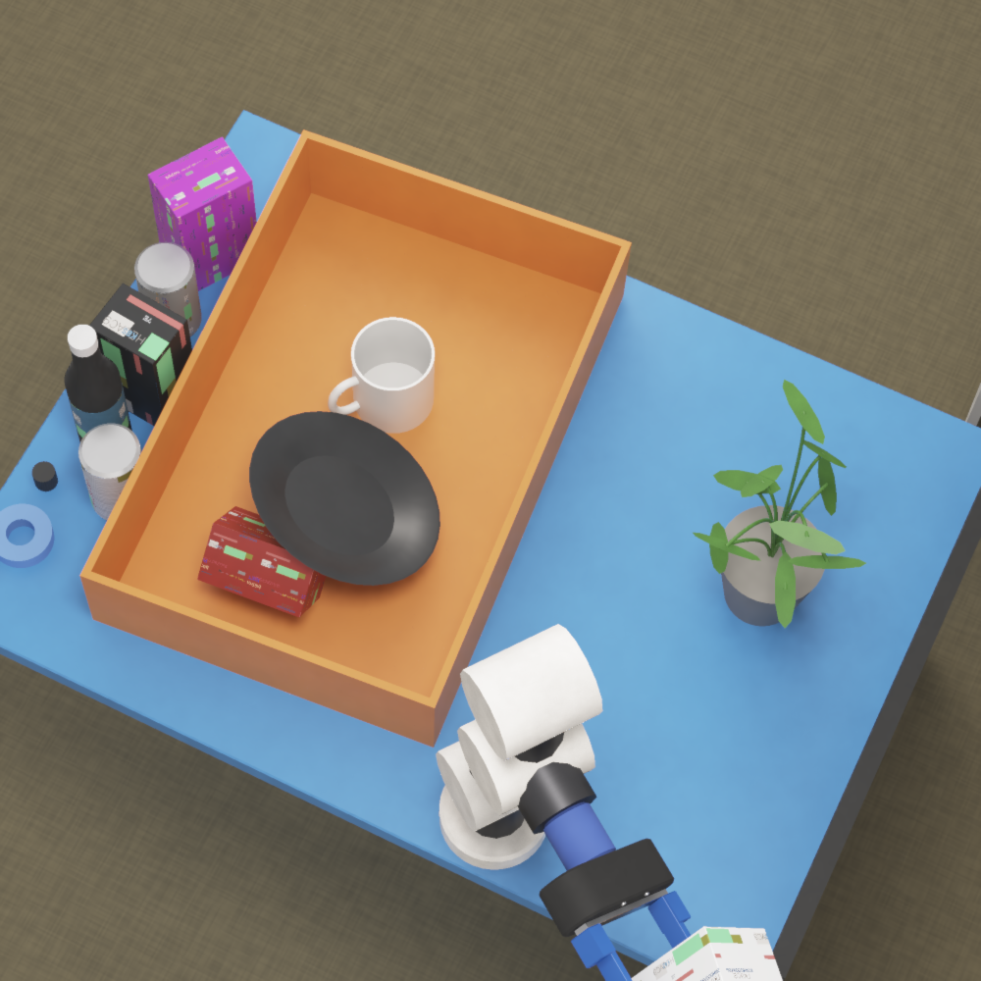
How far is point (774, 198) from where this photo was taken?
375.6 cm

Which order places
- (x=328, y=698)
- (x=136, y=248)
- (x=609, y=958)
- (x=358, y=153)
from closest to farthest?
(x=609, y=958) → (x=328, y=698) → (x=358, y=153) → (x=136, y=248)

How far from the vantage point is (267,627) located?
2.753m

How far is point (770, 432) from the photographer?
2876 millimetres

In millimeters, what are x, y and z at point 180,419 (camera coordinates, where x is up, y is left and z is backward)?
(78, 341, -2783)

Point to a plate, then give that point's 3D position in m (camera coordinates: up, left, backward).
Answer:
(344, 497), at (-0.008, 0.159, -2.757)

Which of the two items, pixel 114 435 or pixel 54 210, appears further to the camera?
pixel 54 210

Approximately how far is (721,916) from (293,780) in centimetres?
47.3

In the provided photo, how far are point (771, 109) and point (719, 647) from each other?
1.313m

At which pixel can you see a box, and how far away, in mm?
(257,565), 2694 mm

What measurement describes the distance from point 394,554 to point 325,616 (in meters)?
0.106

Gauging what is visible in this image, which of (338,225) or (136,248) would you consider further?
(136,248)

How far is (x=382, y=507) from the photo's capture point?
2773 mm

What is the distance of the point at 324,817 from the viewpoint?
3.323 meters

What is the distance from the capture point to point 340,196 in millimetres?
2975

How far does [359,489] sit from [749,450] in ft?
1.476

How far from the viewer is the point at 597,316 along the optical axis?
2.798 metres

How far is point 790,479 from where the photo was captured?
9.355 feet

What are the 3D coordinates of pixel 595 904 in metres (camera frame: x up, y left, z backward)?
(-0.362, -0.092, -2.204)
